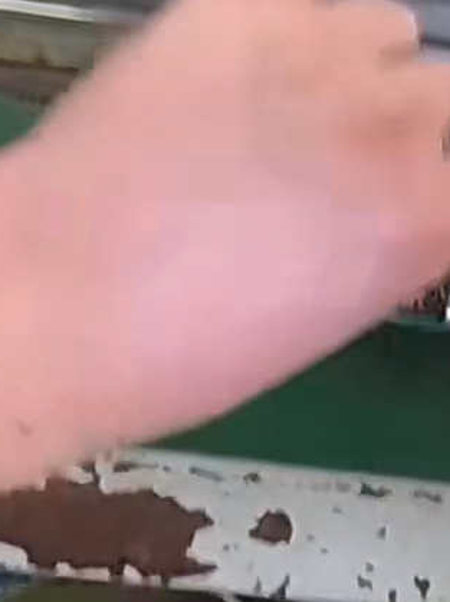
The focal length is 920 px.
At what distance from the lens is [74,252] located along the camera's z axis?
162 mm

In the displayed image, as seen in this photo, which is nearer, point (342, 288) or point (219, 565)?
point (342, 288)

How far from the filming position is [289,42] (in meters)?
0.18

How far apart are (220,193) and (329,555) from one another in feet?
0.53

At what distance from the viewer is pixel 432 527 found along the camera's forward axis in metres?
0.29

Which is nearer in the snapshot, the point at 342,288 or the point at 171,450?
the point at 342,288

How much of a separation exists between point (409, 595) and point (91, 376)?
0.17 meters

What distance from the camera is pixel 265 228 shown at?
0.17 meters

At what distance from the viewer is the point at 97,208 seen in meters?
0.16

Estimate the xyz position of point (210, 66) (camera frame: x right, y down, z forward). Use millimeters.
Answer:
(-3, -44, 171)

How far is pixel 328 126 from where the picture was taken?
0.17 meters

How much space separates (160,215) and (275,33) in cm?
4.7

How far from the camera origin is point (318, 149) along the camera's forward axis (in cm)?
17.3

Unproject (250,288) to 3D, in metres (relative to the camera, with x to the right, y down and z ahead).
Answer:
(0.005, -0.002, 0.171)

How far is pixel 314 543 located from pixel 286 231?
146mm

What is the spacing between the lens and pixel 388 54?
198 mm

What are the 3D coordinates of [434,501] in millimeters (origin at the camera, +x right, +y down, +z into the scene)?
(64, 61, 284)

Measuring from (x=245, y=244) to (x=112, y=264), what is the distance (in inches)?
0.93

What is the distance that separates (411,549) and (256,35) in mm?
176

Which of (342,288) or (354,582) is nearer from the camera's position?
(342,288)

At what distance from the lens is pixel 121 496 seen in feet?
0.95
